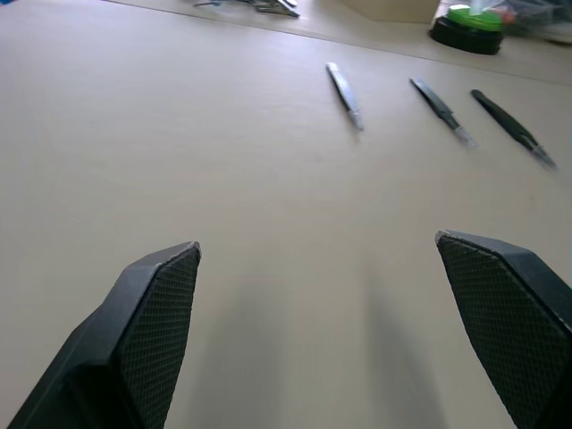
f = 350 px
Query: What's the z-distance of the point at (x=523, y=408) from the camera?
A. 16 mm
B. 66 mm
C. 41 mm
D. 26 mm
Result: B. 66 mm
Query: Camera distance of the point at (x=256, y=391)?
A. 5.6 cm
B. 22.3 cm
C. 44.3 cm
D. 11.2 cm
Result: D. 11.2 cm
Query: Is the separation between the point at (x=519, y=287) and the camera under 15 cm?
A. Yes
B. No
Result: A. Yes
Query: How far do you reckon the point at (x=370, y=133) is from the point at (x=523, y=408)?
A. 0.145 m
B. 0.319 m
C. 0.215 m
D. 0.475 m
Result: C. 0.215 m
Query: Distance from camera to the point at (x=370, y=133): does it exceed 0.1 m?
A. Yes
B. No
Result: A. Yes
